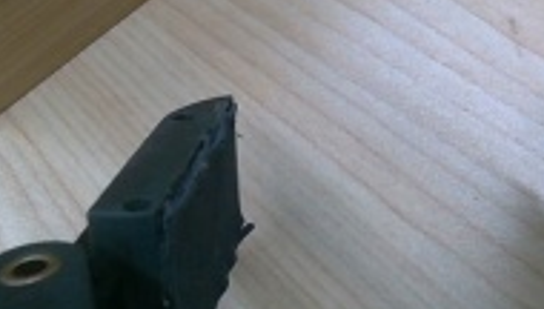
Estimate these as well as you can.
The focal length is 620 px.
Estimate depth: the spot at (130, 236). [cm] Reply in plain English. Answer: The depth is 6.5 cm.
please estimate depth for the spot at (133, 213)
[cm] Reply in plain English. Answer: 6.5 cm or so.
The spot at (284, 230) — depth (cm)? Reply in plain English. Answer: The depth is 11.4 cm.
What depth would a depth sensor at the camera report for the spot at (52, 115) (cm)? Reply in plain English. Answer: Estimated at 12.9 cm.
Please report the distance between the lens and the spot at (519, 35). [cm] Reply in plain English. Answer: It's 12.2 cm away.
